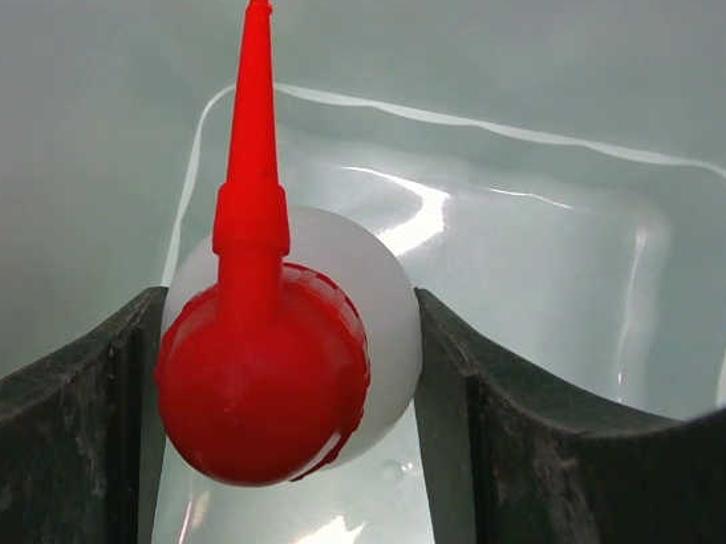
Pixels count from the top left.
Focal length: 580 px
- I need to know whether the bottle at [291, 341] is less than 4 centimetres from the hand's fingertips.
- no
